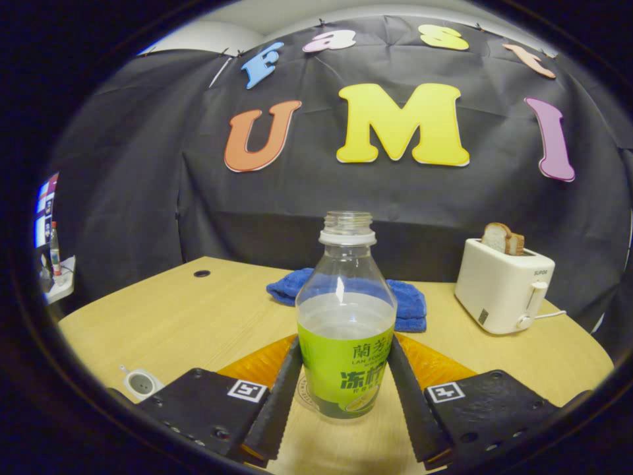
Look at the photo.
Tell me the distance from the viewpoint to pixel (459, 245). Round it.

That's 45 cm.

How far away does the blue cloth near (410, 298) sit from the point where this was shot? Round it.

Depth: 38 cm.

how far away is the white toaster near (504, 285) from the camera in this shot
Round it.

It's roughly 23 cm from the lens.

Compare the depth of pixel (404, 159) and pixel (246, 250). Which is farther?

Pixel (246, 250) lies farther out.

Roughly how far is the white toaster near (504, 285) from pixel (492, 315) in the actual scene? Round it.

Around 7 cm.

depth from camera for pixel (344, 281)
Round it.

Somewhere near 11 cm.

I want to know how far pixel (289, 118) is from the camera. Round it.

Maybe 63 cm.

